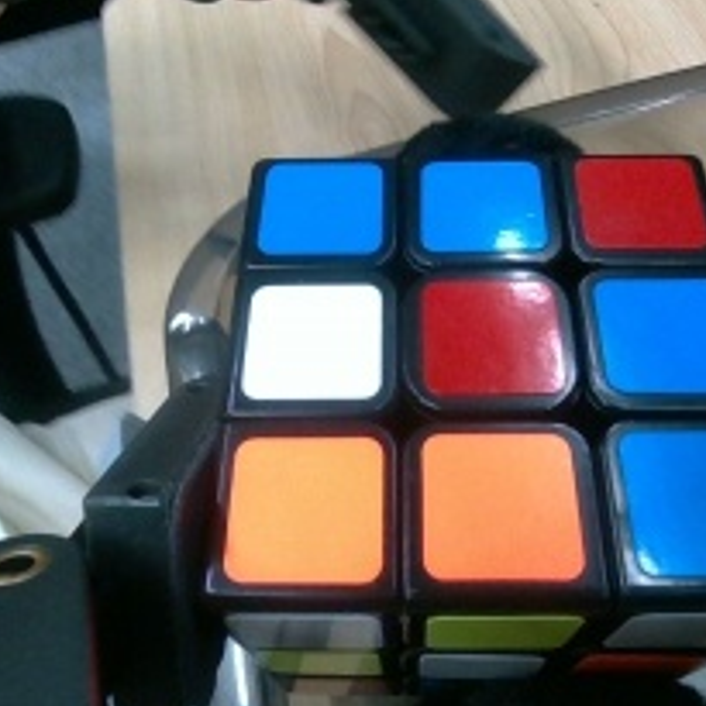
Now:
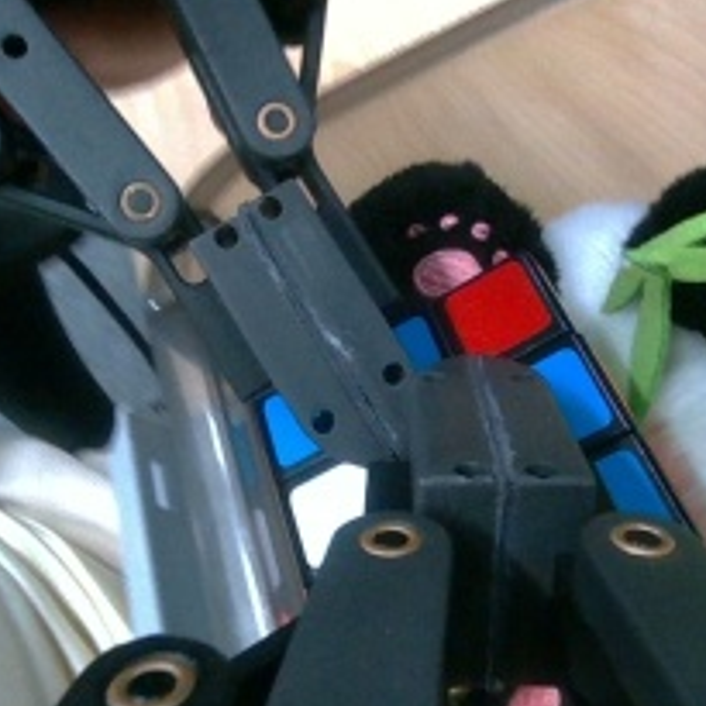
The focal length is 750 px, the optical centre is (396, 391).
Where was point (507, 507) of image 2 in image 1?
moved
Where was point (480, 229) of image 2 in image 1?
moved
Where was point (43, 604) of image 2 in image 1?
out of view
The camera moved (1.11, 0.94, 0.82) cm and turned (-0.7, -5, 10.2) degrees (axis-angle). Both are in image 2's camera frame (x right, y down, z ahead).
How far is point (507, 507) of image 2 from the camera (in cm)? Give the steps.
In image 1: it moved, so can't triangulate
Estimated depth ~ 7.8 cm
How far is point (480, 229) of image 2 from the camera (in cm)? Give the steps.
In image 1: it moved, so can't triangulate
Estimated depth ~ 14.9 cm
